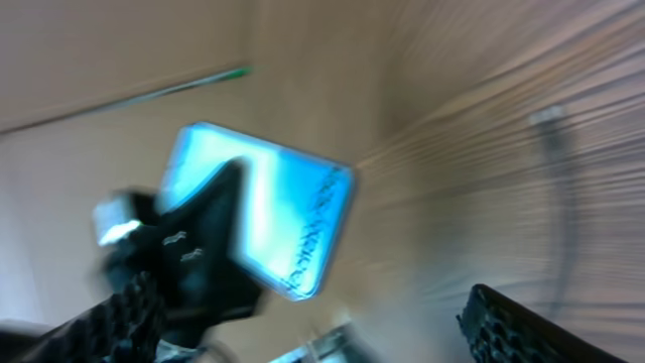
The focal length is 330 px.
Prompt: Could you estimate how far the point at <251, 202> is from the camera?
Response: Around 20.1 cm.

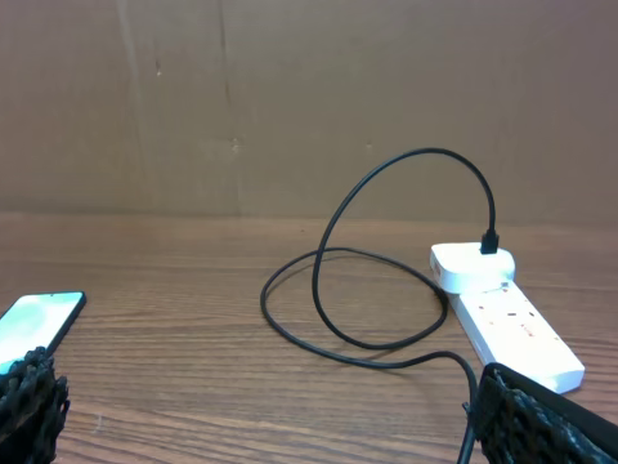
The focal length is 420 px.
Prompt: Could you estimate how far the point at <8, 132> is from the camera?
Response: Around 63.6 cm.

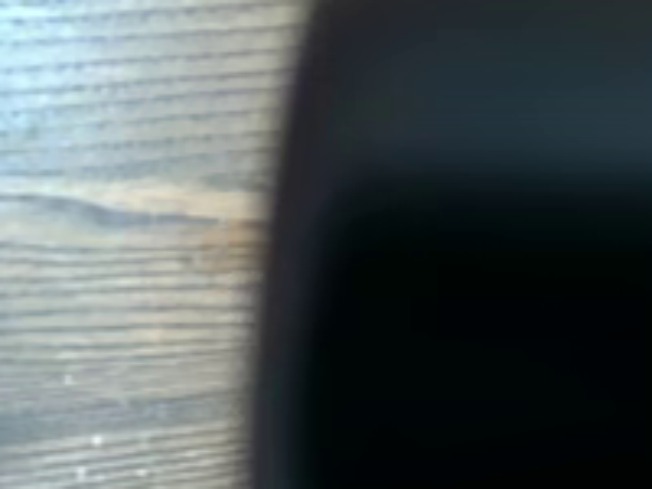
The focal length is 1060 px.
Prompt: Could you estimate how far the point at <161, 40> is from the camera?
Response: Around 35.7 cm.

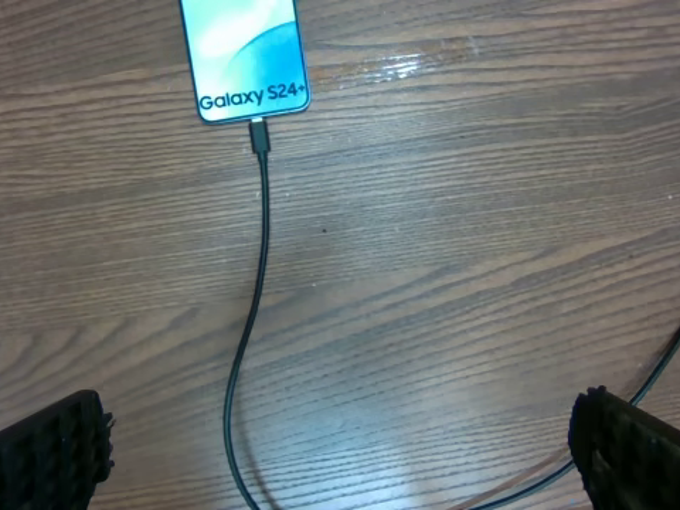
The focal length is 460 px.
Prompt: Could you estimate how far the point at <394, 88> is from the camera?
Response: Around 31.3 cm.

